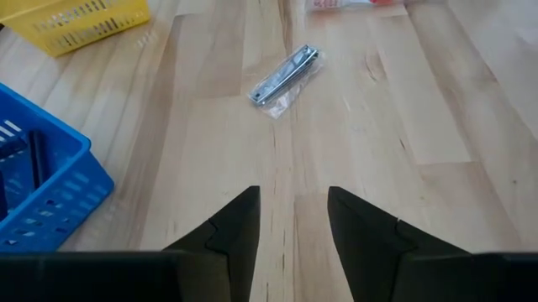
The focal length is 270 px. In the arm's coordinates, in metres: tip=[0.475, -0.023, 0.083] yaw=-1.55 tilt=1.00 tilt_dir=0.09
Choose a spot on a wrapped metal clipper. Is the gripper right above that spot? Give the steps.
Wrapped metal clipper: at (286, 76)
Going straight down, the gripper lands at: (300, 260)
Offset right in the image: about -0.004 m
Offset up in the image: about 0.159 m
Image right, in the arm's axes = (cos(yaw), sin(yaw)) = (cos(-1.55), sin(-1.55)) = (0.021, -1.000)
Image up, in the arm's axes = (-sin(yaw), cos(yaw)) = (1.000, 0.021)
Move = offset right * image right + offset up * image up = -0.004 * (0.021, -1.000) + 0.159 * (1.000, 0.021) = (0.159, 0.007) m
Target = tip + move = (0.475, -0.023) + (0.159, 0.007) = (0.634, -0.016) m
Distance to move = sqrt(0.159^2 + 0.007^2) = 0.159 m
Lined up (within 0.02 m)? 0.159 >= 0.02, so no
